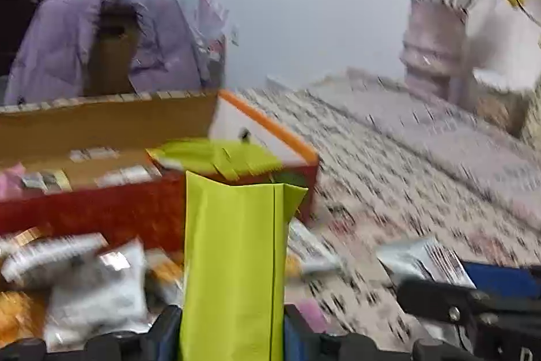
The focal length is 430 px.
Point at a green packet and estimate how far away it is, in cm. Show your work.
Position in the image: (233, 316)
Edge pixels: (183, 303), (284, 312)
Apparent size = √((284 - 183)² + (312 - 303)²) = 101 px
Real size ≈ 3.4 cm
Distance from the camera = focal length · real size / apparent size = 430 · 3.4 / 101 = 14.5 cm
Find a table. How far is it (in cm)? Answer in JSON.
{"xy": [437, 172], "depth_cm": 54.8}
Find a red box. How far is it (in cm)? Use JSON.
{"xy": [114, 224], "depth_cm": 30.5}
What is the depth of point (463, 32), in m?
0.728
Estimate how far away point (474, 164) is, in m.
0.565
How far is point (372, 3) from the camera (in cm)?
109.7
